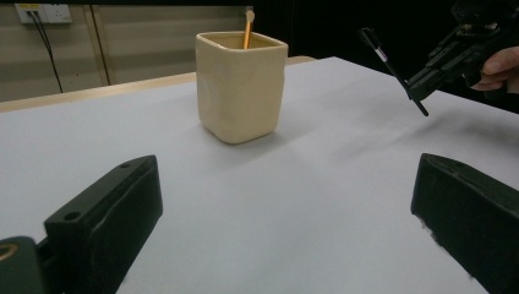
Quick check: the cream square cup wider than 20cm?
a: Yes
b: No
b
